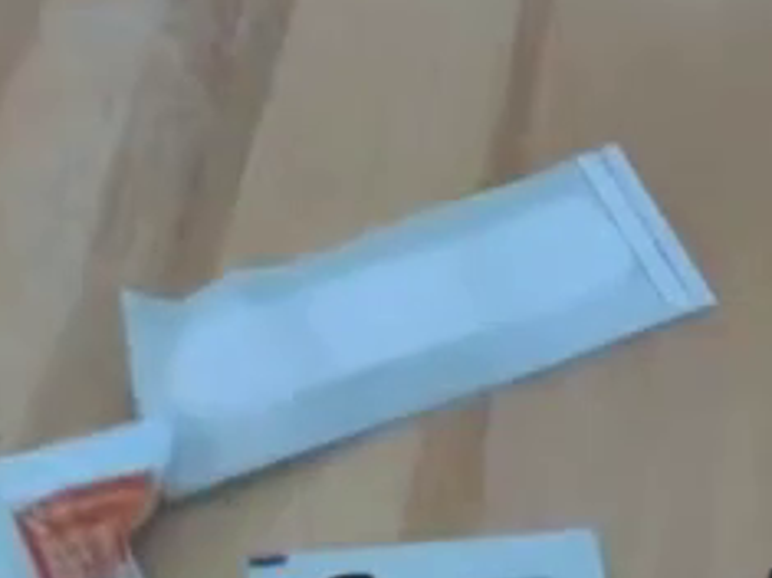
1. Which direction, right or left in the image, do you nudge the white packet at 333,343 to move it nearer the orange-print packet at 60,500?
left
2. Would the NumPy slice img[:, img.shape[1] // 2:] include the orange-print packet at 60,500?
no
